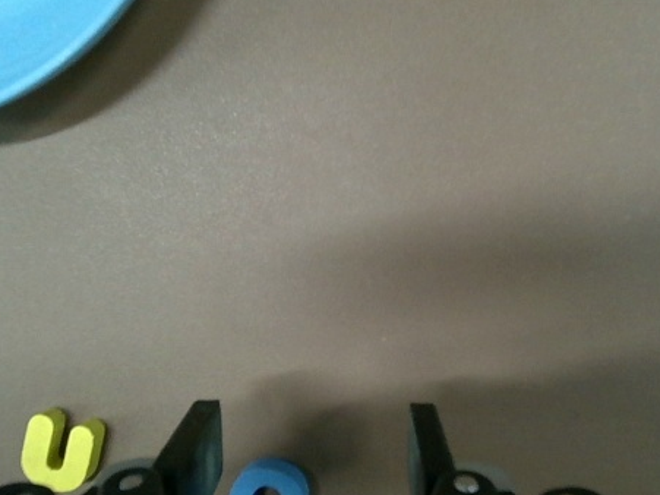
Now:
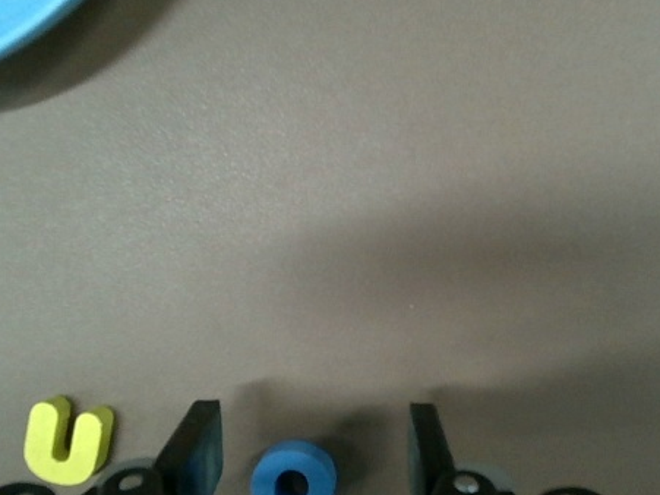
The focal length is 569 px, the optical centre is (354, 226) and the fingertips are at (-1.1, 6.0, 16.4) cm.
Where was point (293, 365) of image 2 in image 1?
[291, 370]
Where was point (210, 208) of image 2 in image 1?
[201, 240]
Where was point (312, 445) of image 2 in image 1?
[287, 463]
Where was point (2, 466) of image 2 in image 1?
[0, 471]
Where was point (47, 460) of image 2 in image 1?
[42, 468]
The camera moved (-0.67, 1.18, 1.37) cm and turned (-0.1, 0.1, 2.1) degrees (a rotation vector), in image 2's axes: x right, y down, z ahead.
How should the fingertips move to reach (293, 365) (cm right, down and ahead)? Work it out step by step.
In image 1: (291, 370)
Lens distortion: small
With the camera's turn undone = (291, 370) rotated by (0.1, -0.1, -2.1) degrees = (295, 371)
Disparity in y = 371 − 365 = 6 px, too small to triangulate
Depth by eye ≈ 17.5 cm
Right of the camera = (x − centre x) × depth ÷ focal length = (293 − 354) × 17.5 ÷ 569 = -1.9 cm
Down from the camera = (y − centre y) × depth ÷ focal length = (365 − 226) × 17.5 ÷ 569 = 4.3 cm
Offset = (right, down, depth) − fingertips = (-1.9, 4.3, 17.5) − (-1.1, 6.0, 16.4) = (-0.8, -1.7, 1.1) cm
Would closing now pinch that exact spot? maybe
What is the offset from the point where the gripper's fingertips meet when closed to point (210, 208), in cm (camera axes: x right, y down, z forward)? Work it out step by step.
In image 1: (201, 240)
Lens distortion: small
With the camera's turn undone = (201, 240) rotated by (0.1, -0.1, -2.1) degrees = (201, 245)
Disparity in y = 245 − 208 = 37 px
Pixels from centre = 245 − 226 = 19 px
Depth = (focal length × move down − pixels from centre × move ahead) ÷ disparity = (569 × 1.18 − 19 × 1.37) ÷ 37 = (671.42 − 26.03) ÷ 37 = 645.39 ÷ 37 = 17.4 cm
Right of the camera = (x − centre x) × depth ÷ focal length = (210 − 354) × 17.4 ÷ 569 = -4.4 cm
Down from the camera = (y − centre y) × depth ÷ focal length = (208 − 226) × 17.4 ÷ 569 = -0.6 cm
Offset = (right, down, depth) − fingertips = (-4.4, -0.6, 17.4) − (-1.1, 6.0, 16.4) = (-3.3, -6.6, 1.0) cm
Would closing now pinch that exact spot? no
